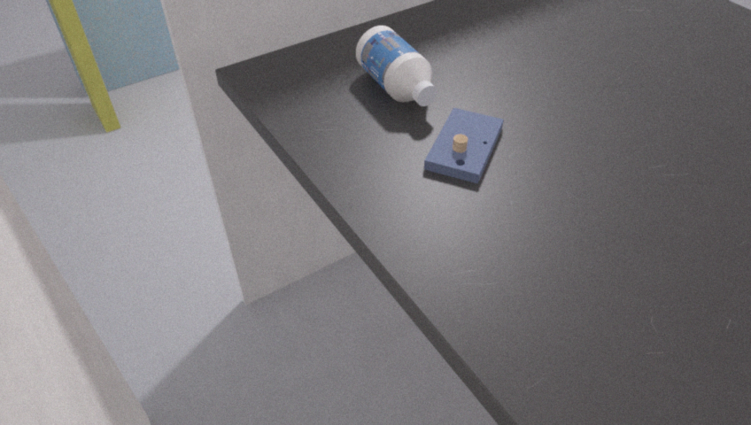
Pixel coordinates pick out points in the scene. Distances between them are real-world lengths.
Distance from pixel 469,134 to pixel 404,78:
4 inches
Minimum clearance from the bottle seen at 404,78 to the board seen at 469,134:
1 inch
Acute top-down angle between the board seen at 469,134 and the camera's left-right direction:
67 deg
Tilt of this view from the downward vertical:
44 deg
